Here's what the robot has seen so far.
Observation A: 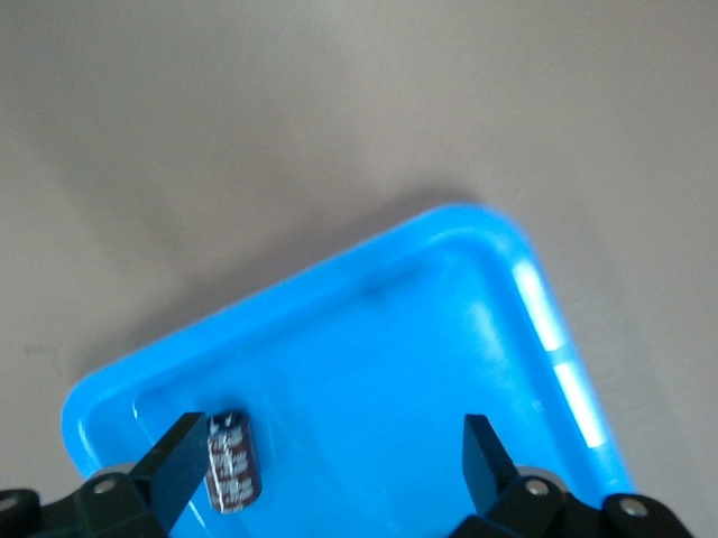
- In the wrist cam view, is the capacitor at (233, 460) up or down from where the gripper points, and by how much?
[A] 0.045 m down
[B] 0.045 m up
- A
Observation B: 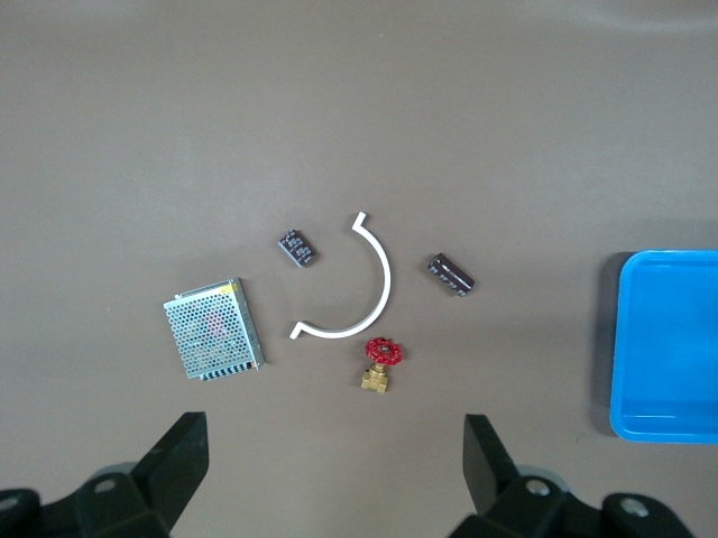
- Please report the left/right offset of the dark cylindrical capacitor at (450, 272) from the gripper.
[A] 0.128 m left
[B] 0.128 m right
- B
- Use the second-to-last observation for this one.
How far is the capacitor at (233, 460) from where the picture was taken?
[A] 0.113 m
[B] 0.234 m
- B
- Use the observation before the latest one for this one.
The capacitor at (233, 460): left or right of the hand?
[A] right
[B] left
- B
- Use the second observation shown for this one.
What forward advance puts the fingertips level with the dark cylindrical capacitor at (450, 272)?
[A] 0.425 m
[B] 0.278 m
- A
